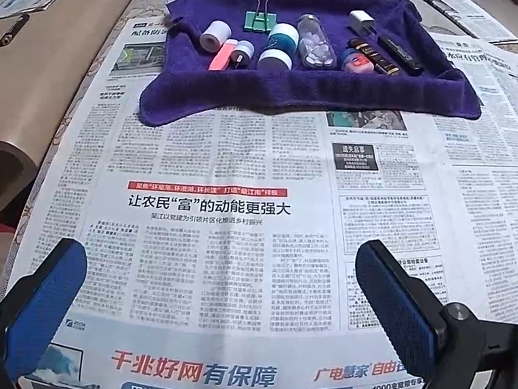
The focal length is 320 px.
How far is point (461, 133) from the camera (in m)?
0.29
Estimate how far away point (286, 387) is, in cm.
16.6
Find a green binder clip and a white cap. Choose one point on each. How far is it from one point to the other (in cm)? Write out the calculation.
Green binder clip: pixel (256, 20), depth: about 40.8 cm
White cap: pixel (271, 60), depth: about 32.0 cm
Gap in the image plane: about 8.2 cm
Depth gap = 40.8 - 32.0 = 8.8 cm
Straight-line distance = sqrt(gap in the image plane^2 + depth gap^2) = sqrt(8.2^2 + 8.8^2) = 12.0 cm
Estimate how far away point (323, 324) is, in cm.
19.2
